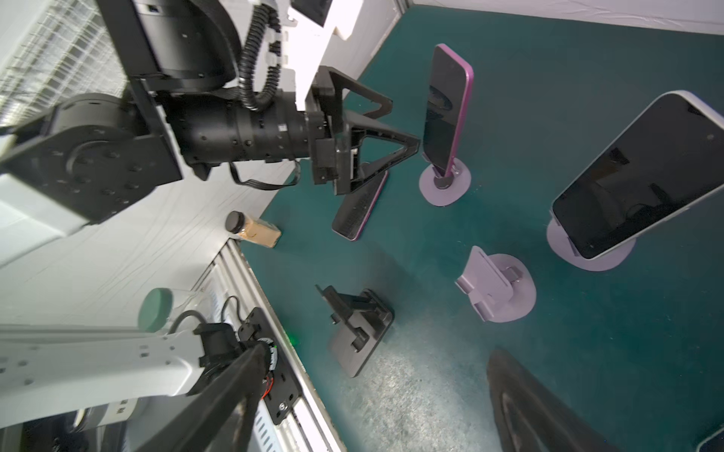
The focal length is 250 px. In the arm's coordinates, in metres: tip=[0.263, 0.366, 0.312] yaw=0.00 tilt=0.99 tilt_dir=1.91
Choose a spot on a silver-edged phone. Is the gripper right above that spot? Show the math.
Silver-edged phone: at (642, 176)
Going straight down, the gripper lands at: (475, 355)
Gap right in the image ≈ 0.167 m
Gap up in the image ≈ 0.127 m
Image right, in the arm's axes = (cos(yaw), sin(yaw)) = (cos(0.00), sin(0.00)) = (1.000, 0.000)
Image up, in the arm's axes = (-sin(yaw), cos(yaw)) = (0.000, 1.000)
Move = gap right × image right + gap up × image up = 0.167 × (1.000, 0.000) + 0.127 × (0.000, 1.000) = (0.167, 0.127) m
New position = tip + move = (0.263, 0.366) + (0.167, 0.127) = (0.430, 0.493) m
Distance to move = √(0.167² + 0.127²) = 0.210 m
Lined up (within 0.02 m)? 0.210 ≥ 0.02, so no
